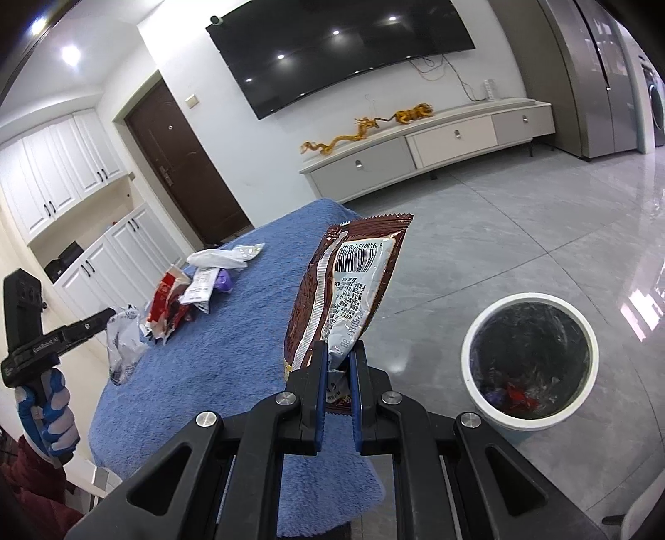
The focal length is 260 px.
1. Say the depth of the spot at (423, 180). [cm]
The distance between the lens and the spot at (423, 180) is 154.3 cm.
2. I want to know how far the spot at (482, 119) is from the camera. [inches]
The range from the camera to the spot at (482, 119) is 43.9 in.
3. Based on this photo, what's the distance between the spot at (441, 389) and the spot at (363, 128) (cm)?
The actual distance between the spot at (441, 389) and the spot at (363, 128) is close to 144.9 cm.
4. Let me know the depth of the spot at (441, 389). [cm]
Looking through the camera, the spot at (441, 389) is about 57.8 cm away.
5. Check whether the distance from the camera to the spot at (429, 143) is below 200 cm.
Yes.
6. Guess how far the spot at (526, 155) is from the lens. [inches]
From the lens, the spot at (526, 155) is about 49.1 in away.
